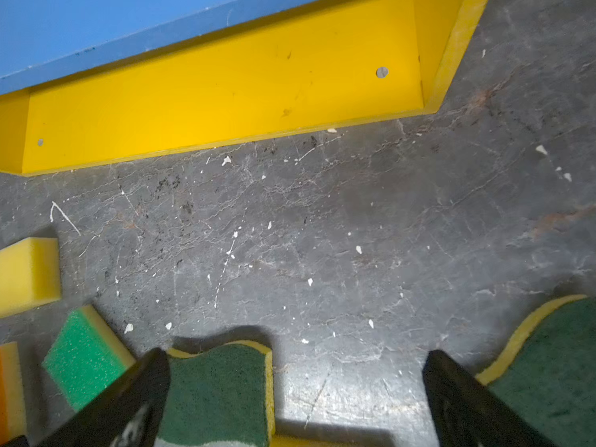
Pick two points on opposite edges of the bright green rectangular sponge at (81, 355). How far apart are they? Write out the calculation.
Physical size ≈ 7.9 cm
Edge pixels: (53, 379), (111, 331)
Apparent size = √((111 - 53)² + (379 - 331)²) = 75 px
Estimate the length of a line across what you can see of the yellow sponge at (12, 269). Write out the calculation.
Physical size ≈ 7.6 cm
Edge pixels: (6, 247), (25, 310)
Apparent size = √((25 - 6)² + (310 - 247)²) = 66 px
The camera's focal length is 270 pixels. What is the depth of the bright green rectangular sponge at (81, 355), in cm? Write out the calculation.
Depth = focal length · physical size / apparent size = 270 · 7.9 / 75 = 28.4 cm
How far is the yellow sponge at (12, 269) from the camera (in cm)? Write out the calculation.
Depth = focal length · physical size / apparent size = 270 · 7.6 / 66 = 31.1 cm
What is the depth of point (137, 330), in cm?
28.4
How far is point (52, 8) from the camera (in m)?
0.158
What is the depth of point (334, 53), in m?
0.245
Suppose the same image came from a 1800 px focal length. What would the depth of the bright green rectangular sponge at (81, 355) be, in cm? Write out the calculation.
Depth = focal length · physical size / apparent size = 1800 · 7.9 / 75 = 189.6 cm
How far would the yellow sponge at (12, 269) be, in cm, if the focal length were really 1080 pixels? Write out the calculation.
Depth = focal length · physical size / apparent size = 1080 · 7.6 / 66 = 124.4 cm
